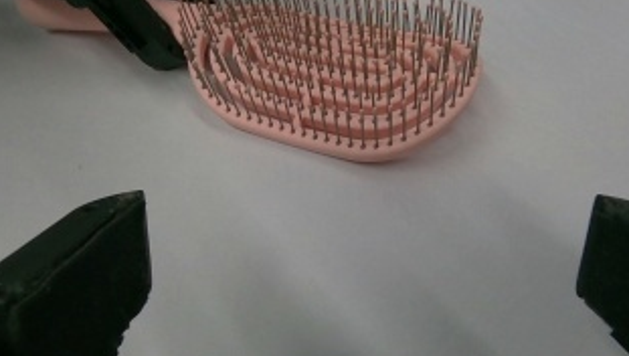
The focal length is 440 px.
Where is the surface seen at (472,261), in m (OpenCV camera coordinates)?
(0.050, 0.027, 0.138)

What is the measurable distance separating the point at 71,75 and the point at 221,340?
156mm

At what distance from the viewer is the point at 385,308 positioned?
0.438 feet

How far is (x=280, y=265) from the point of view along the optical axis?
14.6 centimetres

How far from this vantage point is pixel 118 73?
0.691 ft

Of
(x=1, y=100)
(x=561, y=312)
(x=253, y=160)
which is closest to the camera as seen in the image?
(x=561, y=312)

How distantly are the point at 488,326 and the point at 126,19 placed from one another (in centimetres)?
17.8

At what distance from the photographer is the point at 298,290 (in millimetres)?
140

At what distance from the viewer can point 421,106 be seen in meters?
0.156

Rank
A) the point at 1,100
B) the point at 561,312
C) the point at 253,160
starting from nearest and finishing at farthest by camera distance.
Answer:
the point at 561,312 < the point at 253,160 < the point at 1,100

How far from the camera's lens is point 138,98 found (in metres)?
0.199

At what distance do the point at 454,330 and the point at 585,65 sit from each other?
126 millimetres

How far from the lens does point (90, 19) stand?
20.6 centimetres

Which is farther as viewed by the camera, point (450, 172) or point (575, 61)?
point (575, 61)

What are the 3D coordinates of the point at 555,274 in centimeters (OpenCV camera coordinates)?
(7.3, 2.9, 13.3)

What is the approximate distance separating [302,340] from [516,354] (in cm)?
6.1

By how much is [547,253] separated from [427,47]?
3.45 inches

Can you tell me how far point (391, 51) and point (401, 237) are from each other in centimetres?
7.7

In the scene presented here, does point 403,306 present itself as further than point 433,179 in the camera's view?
No

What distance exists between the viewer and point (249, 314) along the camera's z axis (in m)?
0.138

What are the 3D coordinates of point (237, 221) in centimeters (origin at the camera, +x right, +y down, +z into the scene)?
(-2.7, 1.5, 15.7)

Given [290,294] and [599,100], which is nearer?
[290,294]

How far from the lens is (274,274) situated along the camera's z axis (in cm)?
14.4
